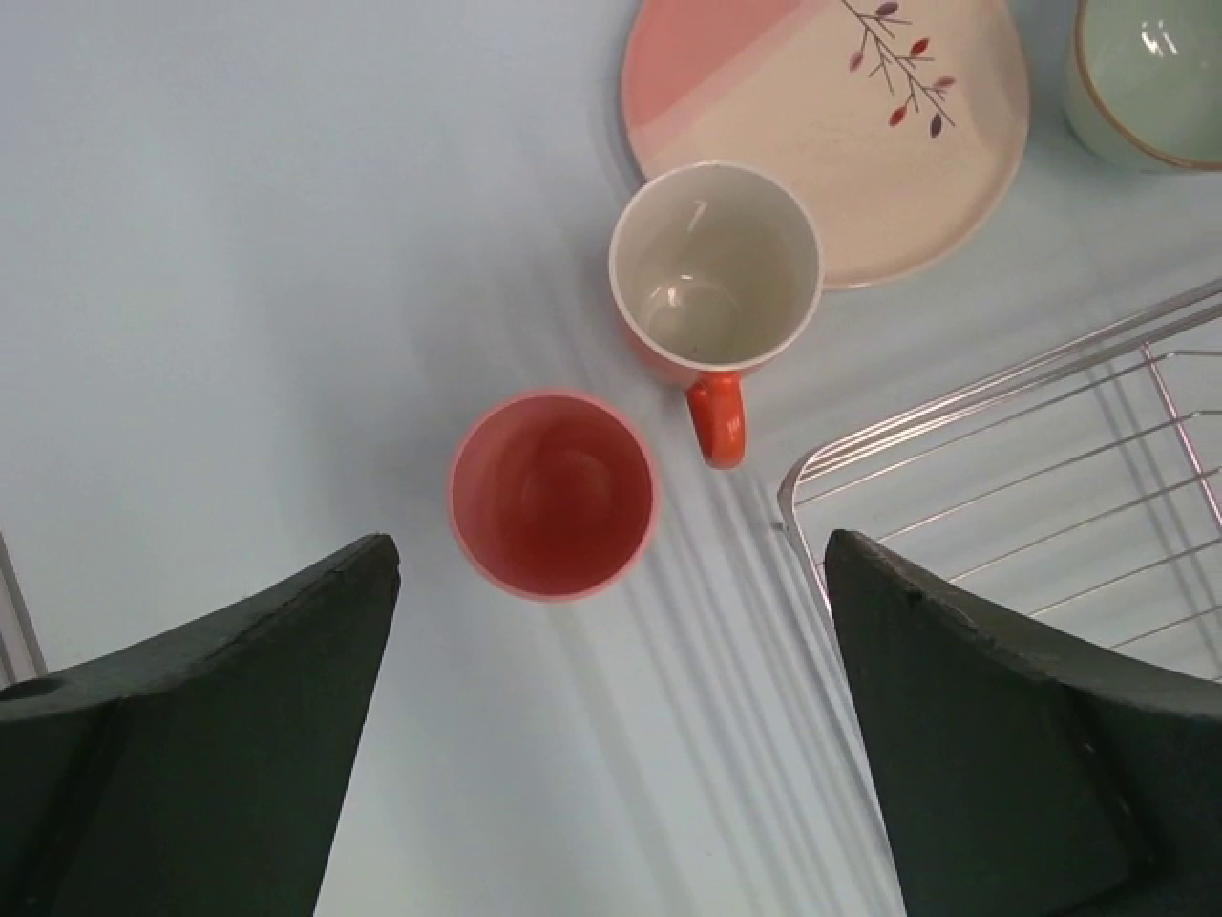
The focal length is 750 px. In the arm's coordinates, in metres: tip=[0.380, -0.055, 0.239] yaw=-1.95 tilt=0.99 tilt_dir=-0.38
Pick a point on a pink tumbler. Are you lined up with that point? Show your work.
Pink tumbler: at (552, 495)
Where the gripper would land, going straight down: (617, 548)
Error right in the picture ≈ -0.034 m
Error up in the picture ≈ 0.026 m
Picture right, in the arm's axes = (cos(yaw), sin(yaw)) = (cos(-1.95), sin(-1.95)) = (-0.370, -0.929)
Picture up, in the arm's axes = (-sin(yaw), cos(yaw)) = (0.929, -0.370)
Move = error right × picture right + error up × picture up = -0.034 × (-0.370, -0.929) + 0.026 × (0.929, -0.370) = (0.037, 0.022) m
Goal = tip + move = (0.380, -0.055) + (0.037, 0.022) = (0.417, -0.033) m
Length of the move = √(0.037² + 0.022²) = 0.043 m
Lined up (within 0.02 m)? 0.043 ≥ 0.02, so no
